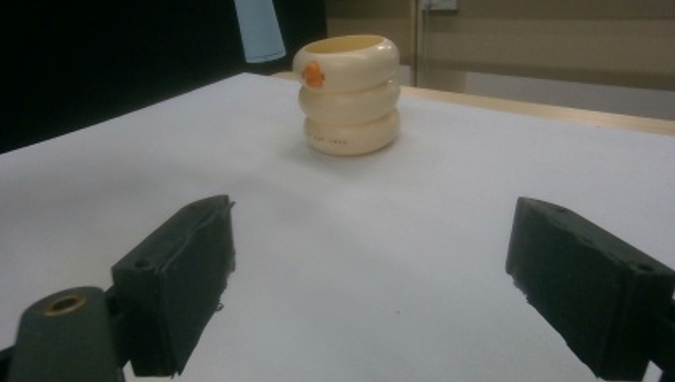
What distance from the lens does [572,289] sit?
7.5 cm

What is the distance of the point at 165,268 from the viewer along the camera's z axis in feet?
0.21

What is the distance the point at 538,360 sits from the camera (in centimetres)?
16.5

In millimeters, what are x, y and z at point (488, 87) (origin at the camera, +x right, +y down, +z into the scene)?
(707, -482, 1628)

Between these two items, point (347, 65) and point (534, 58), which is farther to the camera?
point (534, 58)

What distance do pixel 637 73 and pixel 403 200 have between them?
150.4cm

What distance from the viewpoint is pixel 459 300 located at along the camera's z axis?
0.20 meters

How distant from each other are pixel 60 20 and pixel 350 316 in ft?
2.35

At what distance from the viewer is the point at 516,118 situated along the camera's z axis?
38.6cm

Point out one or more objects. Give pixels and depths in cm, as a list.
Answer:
- cream cup (348, 94): 31.6 cm

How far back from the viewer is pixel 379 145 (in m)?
0.35

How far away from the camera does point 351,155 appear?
352 millimetres

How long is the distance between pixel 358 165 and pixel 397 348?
0.19 m

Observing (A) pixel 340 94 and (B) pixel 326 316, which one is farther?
(A) pixel 340 94

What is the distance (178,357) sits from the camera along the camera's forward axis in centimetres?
6.8

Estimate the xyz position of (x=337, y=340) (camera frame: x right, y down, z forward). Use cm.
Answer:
(0.0, 7.9, 18.4)

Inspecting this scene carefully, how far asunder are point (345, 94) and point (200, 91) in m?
0.37
